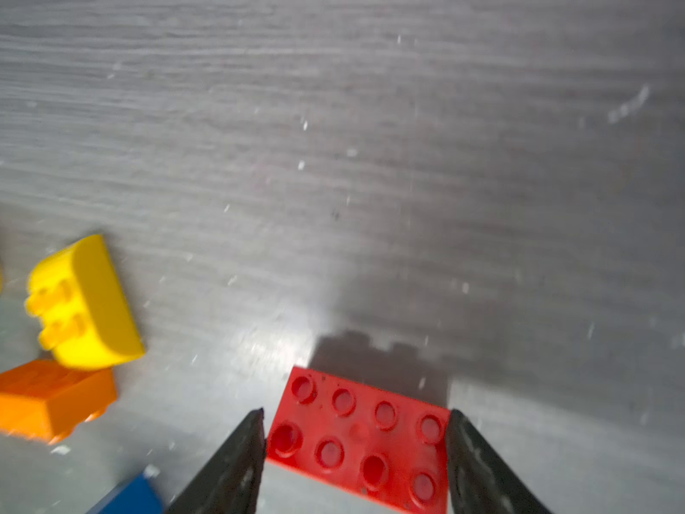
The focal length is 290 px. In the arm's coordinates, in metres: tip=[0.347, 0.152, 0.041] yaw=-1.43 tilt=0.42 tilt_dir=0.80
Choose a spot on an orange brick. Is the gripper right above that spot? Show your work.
Orange brick: at (33, 402)
Going straight down, the gripper lands at: (369, 403)
Gap right in the image ≈ -0.159 m
Gap up in the image ≈ -0.019 m
Image right, in the arm's axes = (cos(yaw), sin(yaw)) = (cos(-1.43), sin(-1.43)) = (0.140, -0.990)
Image up, in the arm's axes = (-sin(yaw), cos(yaw)) = (0.990, 0.140)
Move = gap right × image right + gap up × image up = -0.159 × (0.140, -0.990) + (-0.019) × (0.990, 0.140) = (-0.041, 0.155) m
Goal = tip + move = (0.347, 0.152) + (-0.041, 0.155) = (0.306, 0.307) m
Length of the move = √((-0.041)² + 0.155²) = 0.160 m
Lined up (within 0.02 m)? 0.160 ≥ 0.02, so no
